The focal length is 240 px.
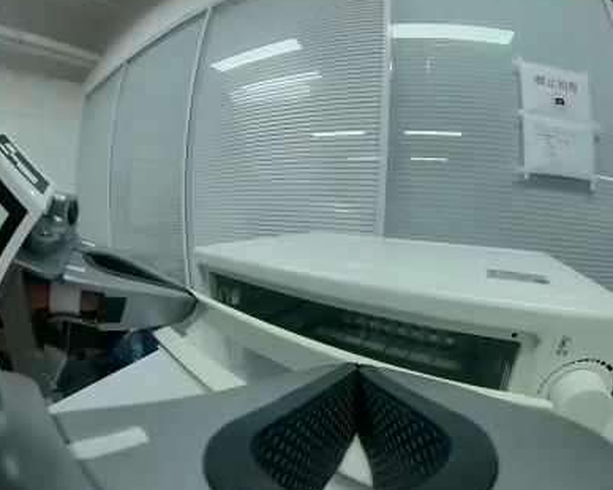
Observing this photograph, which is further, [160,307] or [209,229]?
[209,229]

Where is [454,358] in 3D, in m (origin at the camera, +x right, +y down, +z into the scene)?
(0.225, 0.181, 0.302)

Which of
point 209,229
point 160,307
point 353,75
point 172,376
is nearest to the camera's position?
point 160,307

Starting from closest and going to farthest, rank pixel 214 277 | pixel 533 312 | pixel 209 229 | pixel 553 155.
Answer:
pixel 533 312, pixel 214 277, pixel 553 155, pixel 209 229

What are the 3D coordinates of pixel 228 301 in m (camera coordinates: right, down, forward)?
(-0.104, 0.072, 0.310)

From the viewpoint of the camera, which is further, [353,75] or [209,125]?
[209,125]

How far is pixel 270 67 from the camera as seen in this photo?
99.2 centimetres

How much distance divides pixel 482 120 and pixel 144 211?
1.95 meters

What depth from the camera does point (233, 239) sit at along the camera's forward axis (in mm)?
1198

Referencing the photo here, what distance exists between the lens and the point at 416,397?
2.70 inches

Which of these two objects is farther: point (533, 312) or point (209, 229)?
point (209, 229)

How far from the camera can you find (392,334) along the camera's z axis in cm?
39.5

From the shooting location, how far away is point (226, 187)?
117.7 centimetres

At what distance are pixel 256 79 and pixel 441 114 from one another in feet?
2.81

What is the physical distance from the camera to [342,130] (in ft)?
2.90

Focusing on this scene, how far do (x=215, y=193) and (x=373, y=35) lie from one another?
102.8 centimetres

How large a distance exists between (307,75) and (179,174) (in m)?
0.89

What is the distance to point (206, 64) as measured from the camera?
1.17 meters

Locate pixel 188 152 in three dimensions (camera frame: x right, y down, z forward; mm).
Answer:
(-671, -507, 1276)

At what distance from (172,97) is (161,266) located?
105.3 centimetres

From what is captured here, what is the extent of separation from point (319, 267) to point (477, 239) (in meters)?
0.80

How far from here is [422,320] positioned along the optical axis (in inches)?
5.10

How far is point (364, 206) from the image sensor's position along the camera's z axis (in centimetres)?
88.6
